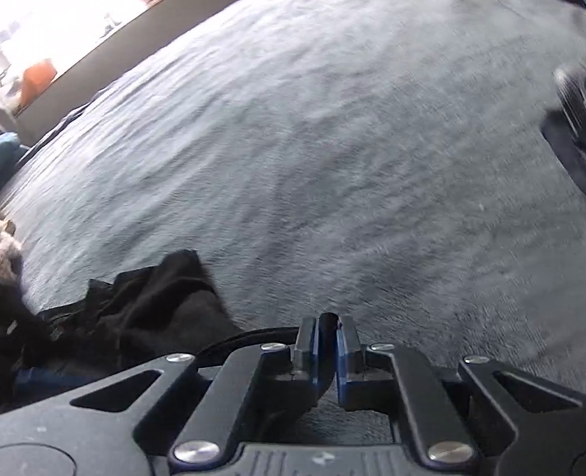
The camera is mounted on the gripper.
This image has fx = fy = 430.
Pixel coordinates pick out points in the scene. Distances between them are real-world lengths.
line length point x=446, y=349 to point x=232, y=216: 23.9 cm.
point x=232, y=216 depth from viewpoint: 38.0 cm.
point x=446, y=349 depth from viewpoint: 19.2 cm.
